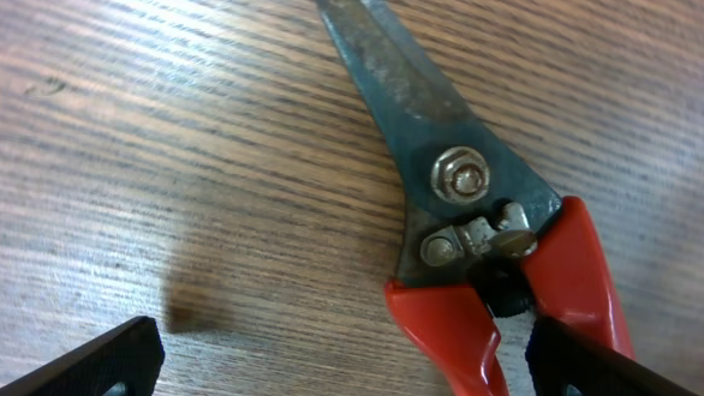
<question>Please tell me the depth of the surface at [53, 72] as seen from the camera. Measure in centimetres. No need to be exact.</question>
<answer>9</answer>
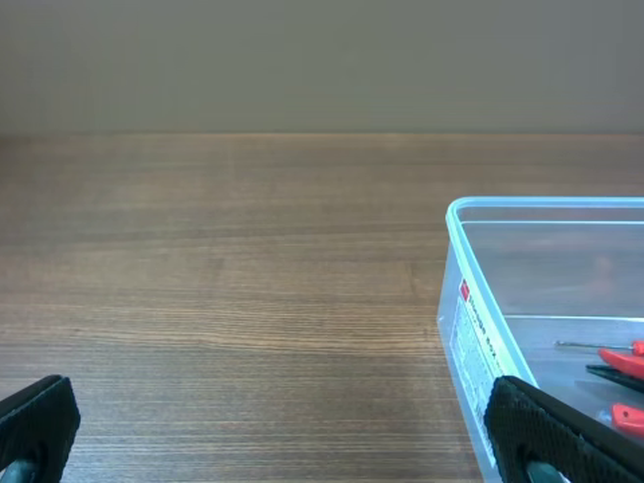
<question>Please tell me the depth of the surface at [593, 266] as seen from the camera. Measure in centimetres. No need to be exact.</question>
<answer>31</answer>
